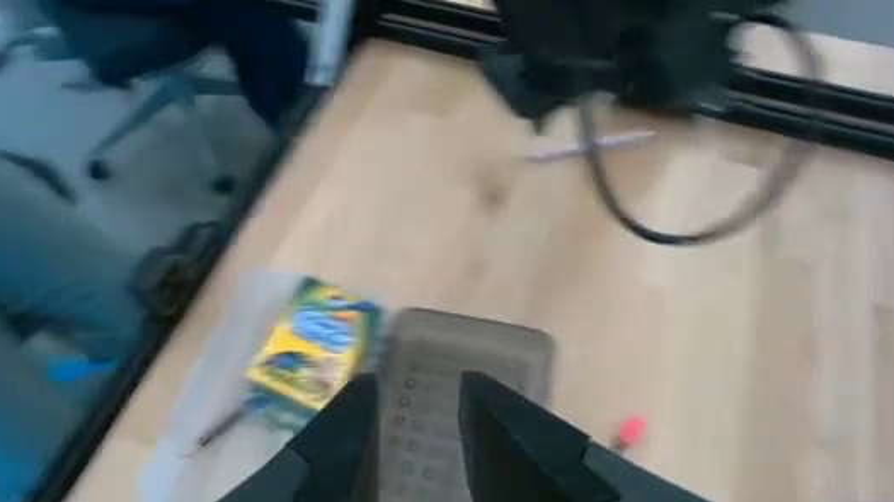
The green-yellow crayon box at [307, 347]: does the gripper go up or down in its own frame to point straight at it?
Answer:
down
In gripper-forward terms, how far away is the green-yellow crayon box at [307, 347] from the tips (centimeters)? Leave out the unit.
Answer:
30
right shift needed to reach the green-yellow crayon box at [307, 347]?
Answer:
Nope
